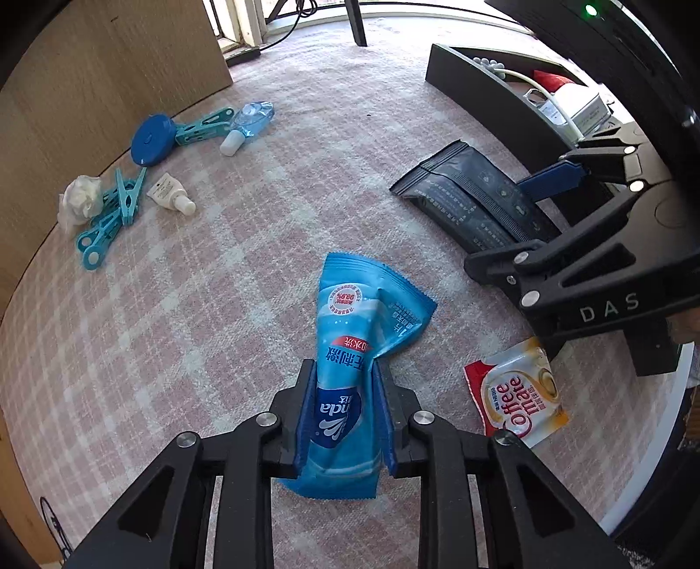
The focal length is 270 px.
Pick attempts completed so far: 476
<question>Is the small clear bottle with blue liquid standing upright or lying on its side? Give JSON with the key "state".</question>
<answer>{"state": "lying on its side"}</answer>
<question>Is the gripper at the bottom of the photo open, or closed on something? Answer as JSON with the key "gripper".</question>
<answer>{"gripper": "closed on something"}</answer>
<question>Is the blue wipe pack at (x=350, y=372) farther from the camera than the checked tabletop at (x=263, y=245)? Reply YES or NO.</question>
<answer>NO</answer>
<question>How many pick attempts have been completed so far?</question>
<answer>476 pick attempts</answer>
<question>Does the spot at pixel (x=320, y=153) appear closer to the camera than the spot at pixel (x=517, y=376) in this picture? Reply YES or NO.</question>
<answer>NO</answer>
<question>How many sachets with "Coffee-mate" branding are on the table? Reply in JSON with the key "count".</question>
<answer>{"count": 1}</answer>
